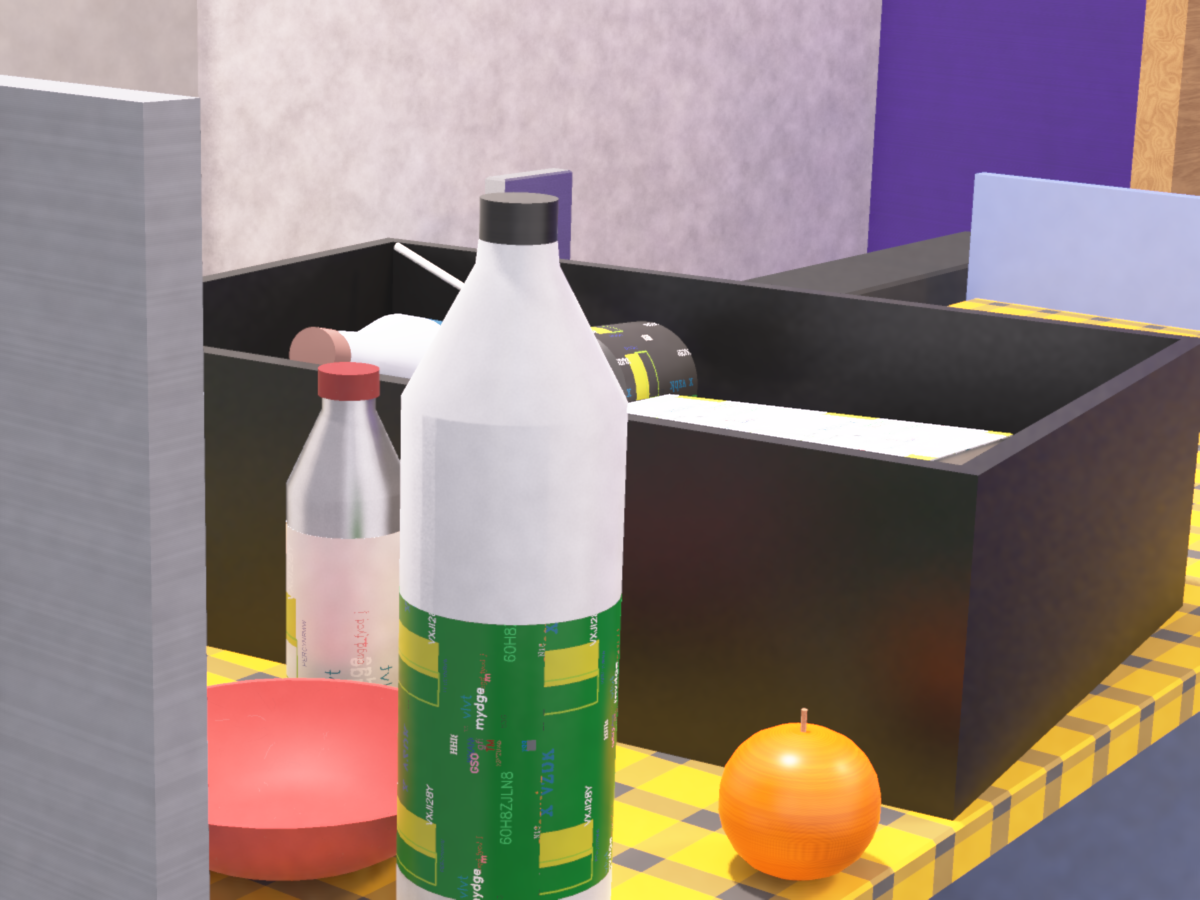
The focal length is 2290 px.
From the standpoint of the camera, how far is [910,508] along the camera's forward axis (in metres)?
1.07

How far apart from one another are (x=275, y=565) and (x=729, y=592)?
0.28m

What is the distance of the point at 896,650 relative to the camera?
3.562ft

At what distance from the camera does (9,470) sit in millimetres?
640

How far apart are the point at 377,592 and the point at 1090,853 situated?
1579 mm

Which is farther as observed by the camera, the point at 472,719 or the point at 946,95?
the point at 946,95

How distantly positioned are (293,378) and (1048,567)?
1.345ft

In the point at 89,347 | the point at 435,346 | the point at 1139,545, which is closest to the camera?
the point at 89,347

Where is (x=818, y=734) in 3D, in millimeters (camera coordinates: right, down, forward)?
(96, 125, 1011)

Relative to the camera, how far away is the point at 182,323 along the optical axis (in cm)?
60.6

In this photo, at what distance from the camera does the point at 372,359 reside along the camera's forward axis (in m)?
1.31

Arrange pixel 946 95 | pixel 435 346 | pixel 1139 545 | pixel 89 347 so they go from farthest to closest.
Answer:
pixel 946 95 → pixel 1139 545 → pixel 435 346 → pixel 89 347

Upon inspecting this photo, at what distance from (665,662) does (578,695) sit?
27.0 cm

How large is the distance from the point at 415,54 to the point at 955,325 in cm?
300.2

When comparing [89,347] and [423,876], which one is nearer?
[89,347]

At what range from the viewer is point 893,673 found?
108.9cm

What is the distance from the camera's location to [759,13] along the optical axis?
4976 mm

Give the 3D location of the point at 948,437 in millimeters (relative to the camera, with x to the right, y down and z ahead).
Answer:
(196, -7, 1288)

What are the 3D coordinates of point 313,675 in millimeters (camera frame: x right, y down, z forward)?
(-141, 111, 1130)

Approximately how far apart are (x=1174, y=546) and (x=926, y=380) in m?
0.19

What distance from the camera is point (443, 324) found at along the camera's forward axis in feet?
2.88

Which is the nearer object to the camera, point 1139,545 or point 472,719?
point 472,719

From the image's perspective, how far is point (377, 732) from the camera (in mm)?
1103
